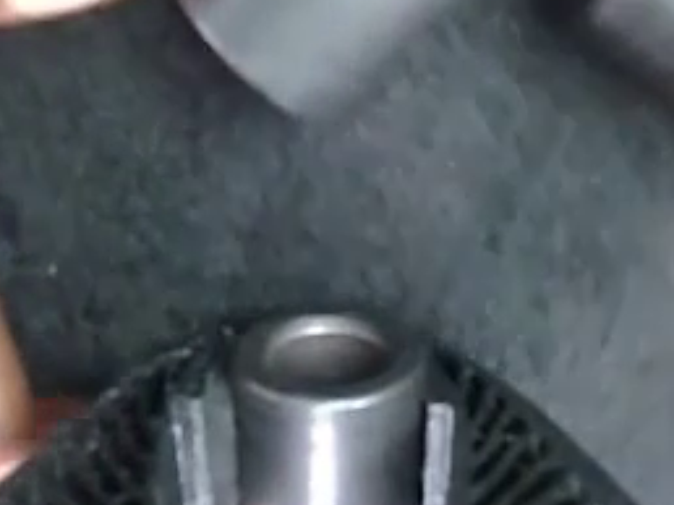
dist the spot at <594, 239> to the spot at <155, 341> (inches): 1.8
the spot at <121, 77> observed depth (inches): 4.3
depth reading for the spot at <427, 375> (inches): 4.6
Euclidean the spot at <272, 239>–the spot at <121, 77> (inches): 0.8
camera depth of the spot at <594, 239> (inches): 4.5
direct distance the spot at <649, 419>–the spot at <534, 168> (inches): 1.2
